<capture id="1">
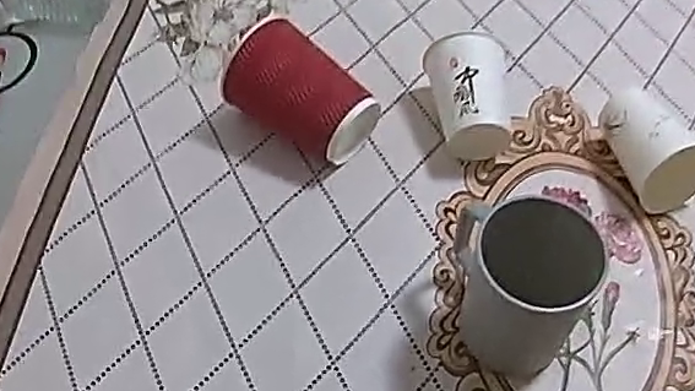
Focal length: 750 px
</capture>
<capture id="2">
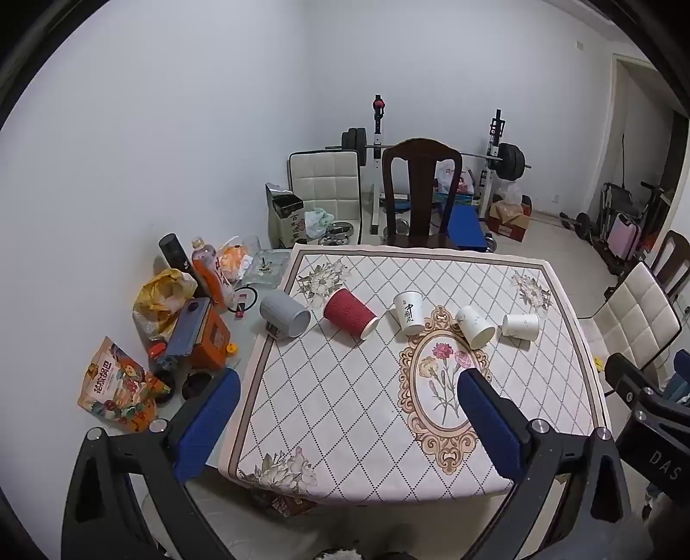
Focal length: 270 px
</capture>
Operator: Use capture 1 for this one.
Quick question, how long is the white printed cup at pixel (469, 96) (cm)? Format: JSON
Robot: {"answer_cm": 10.6}
